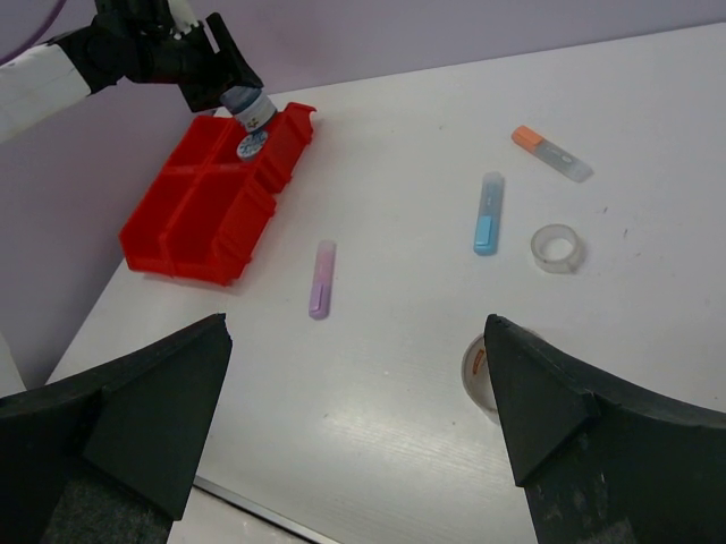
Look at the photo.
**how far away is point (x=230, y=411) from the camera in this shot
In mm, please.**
About 555 mm.

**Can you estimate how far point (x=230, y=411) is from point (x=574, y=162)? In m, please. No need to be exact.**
About 0.52 m.

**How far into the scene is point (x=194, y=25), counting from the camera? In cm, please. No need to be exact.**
About 60 cm.

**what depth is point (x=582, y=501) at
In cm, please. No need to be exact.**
About 8 cm.

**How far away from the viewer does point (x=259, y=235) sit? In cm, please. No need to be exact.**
About 70 cm.

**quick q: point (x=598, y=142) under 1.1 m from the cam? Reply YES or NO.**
YES.

